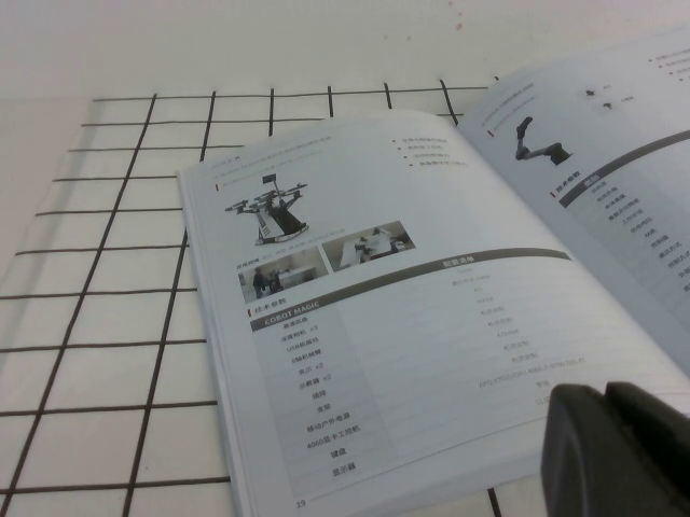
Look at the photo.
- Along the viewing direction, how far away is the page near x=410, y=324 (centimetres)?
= 32.9
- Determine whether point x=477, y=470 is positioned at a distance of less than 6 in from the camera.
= no
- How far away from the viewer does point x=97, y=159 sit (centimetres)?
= 48.3
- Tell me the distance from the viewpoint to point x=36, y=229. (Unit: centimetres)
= 42.1
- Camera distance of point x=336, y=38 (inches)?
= 21.5
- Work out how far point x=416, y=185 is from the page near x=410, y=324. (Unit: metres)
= 0.118
